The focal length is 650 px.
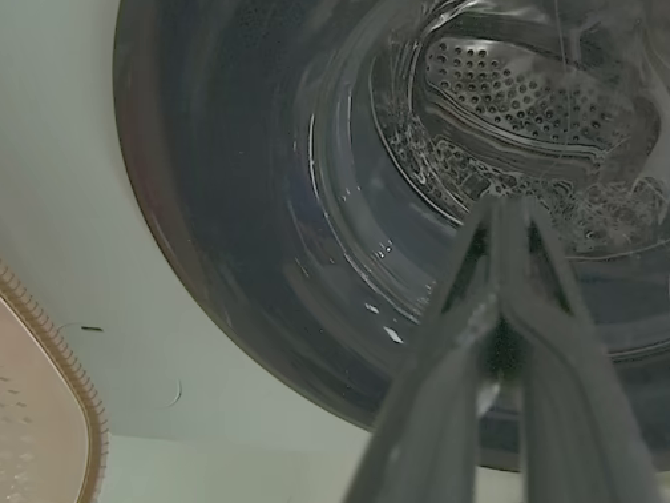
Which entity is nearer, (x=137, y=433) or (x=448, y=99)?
(x=448, y=99)

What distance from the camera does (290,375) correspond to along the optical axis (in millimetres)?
514

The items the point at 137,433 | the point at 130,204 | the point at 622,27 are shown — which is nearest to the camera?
the point at 622,27

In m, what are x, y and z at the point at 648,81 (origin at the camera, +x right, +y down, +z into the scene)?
(0.189, -0.103, 0.362)

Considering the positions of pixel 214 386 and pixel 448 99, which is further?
pixel 214 386

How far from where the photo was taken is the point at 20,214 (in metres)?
0.558

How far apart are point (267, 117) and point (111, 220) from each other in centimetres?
17.7

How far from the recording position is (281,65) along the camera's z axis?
0.392m

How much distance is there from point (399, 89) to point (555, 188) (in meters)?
0.126

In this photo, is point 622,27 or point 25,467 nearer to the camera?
point 622,27

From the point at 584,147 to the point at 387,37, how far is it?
0.148 metres

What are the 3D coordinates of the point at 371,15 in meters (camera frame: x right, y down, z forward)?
(0.020, -0.137, 0.375)

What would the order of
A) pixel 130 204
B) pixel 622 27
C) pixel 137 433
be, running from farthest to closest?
1. pixel 137 433
2. pixel 130 204
3. pixel 622 27

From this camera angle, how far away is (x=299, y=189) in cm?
44.3

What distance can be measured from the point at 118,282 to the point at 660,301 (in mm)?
422

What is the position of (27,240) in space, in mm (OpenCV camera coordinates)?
(-235, -11, 575)

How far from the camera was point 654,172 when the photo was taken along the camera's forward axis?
396 mm

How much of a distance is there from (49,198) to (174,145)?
15.7 centimetres

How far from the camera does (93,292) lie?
594 mm

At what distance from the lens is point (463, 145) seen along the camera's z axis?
443 millimetres

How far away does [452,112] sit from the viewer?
42.8 centimetres

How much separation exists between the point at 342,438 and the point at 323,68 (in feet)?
1.197

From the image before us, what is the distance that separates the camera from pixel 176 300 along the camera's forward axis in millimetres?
564
